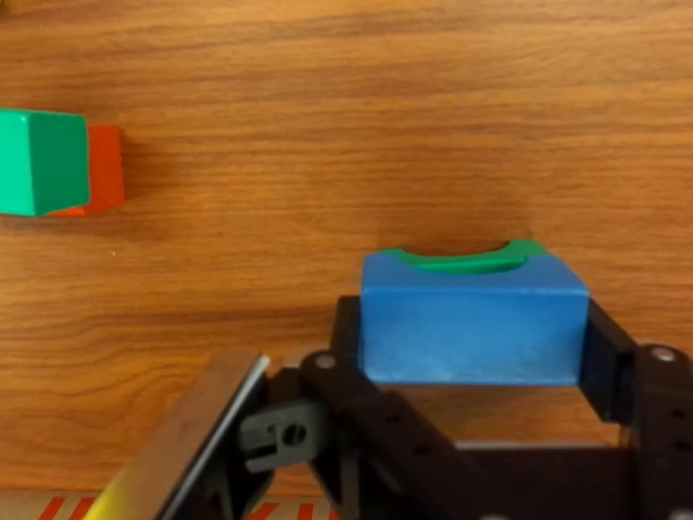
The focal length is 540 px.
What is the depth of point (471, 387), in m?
0.233
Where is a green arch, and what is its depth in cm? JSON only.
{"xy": [525, 249], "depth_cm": 18.9}
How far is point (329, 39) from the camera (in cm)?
20.0
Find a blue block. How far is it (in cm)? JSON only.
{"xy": [471, 334], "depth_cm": 15.0}
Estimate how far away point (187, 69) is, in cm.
20.6
